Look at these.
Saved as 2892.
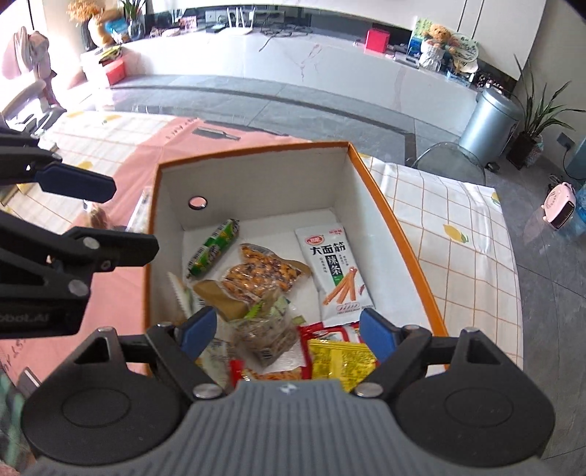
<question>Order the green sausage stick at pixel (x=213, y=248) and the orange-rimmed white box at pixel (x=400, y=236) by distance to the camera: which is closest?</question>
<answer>orange-rimmed white box</answer>
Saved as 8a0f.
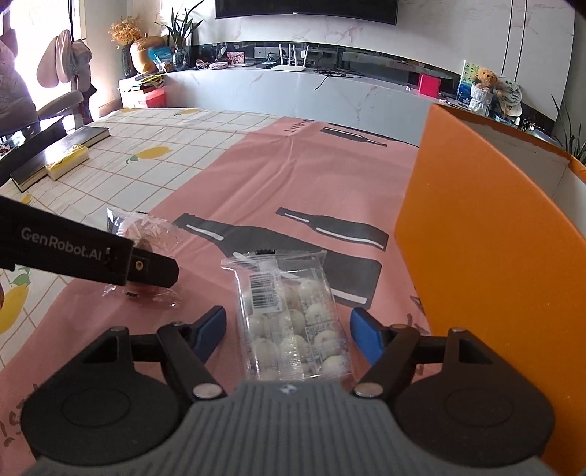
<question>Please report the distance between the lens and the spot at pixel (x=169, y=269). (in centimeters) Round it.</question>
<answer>15</answer>
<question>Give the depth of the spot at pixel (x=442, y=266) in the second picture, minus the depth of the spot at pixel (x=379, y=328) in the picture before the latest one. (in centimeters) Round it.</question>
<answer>3</answer>
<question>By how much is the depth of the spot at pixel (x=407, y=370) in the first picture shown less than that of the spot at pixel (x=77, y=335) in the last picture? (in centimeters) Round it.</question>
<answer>7</answer>
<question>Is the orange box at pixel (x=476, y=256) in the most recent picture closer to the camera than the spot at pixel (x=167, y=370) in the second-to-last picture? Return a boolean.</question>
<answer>False</answer>
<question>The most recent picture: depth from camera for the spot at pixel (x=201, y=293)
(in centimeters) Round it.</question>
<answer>18</answer>
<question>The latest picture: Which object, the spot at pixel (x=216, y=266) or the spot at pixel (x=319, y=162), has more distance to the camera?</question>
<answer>spot at pixel (x=319, y=162)</answer>
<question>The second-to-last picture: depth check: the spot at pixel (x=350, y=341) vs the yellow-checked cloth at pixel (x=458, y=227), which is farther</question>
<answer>yellow-checked cloth at pixel (x=458, y=227)</answer>
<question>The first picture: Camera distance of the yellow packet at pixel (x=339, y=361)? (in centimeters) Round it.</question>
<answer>23</answer>
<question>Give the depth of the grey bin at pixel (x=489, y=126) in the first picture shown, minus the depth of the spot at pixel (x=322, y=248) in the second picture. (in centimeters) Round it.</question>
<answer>82</answer>
